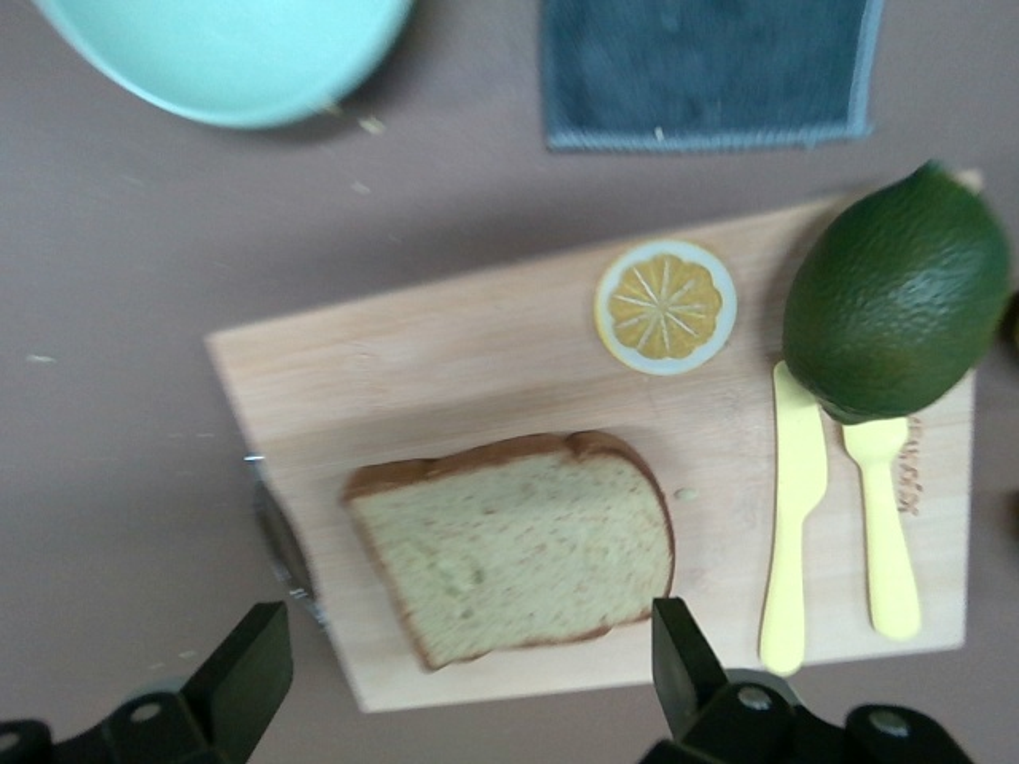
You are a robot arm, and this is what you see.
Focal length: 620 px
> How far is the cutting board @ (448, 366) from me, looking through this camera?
approx. 27.8cm
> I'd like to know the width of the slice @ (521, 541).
approx. 14.1cm
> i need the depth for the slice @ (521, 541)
approx. 29.0cm
